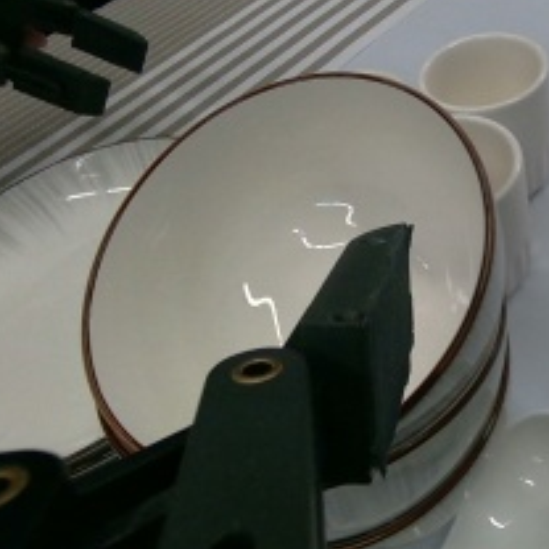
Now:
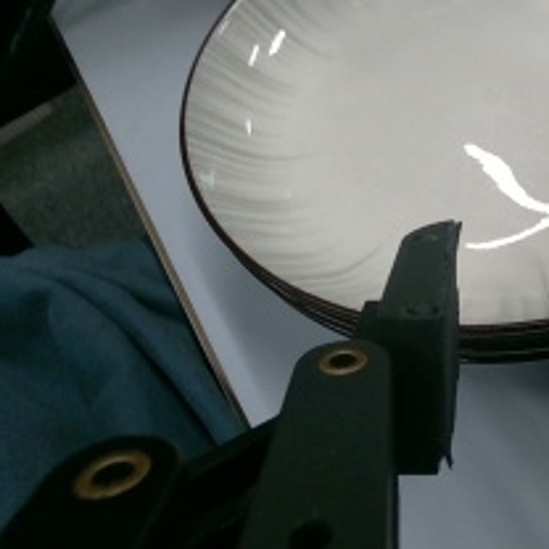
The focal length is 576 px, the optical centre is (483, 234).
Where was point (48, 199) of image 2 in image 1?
out of view
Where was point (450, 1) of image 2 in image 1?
[93, 233]
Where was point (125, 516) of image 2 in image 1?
on the gripper
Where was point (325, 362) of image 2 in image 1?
on the gripper
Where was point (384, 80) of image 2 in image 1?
[42, 303]
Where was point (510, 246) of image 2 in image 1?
hidden
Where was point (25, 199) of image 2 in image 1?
out of view
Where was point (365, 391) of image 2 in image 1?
on the gripper
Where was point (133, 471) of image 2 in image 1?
on the gripper
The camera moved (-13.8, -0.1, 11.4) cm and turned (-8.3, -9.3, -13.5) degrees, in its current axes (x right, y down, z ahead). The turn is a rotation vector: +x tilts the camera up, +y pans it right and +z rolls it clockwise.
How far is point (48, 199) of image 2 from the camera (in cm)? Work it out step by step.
Same point in image 1: out of view, so can't triangulate
Estimated depth ≈ 114.4 cm
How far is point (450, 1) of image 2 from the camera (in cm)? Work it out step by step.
Same point in image 1: (93, 233)
Lens distortion: small
With the camera's turn undone = (93, 233) rotated by (8.3, 9.3, 13.5) degrees = (229, 78)
Parallax in x = 229 - 450 = -221 px
Pixels from centre = 229 - 483 = -254 px
Depth = (focal length · move right - pixels from centre · move ahead) / parallax = (576 · (-13.8) - (-254) · 11.4) / (-221) = (-7948.8 - (-2895.6)) / (-221) = -5053.2 / (-221) = 22.9 cm
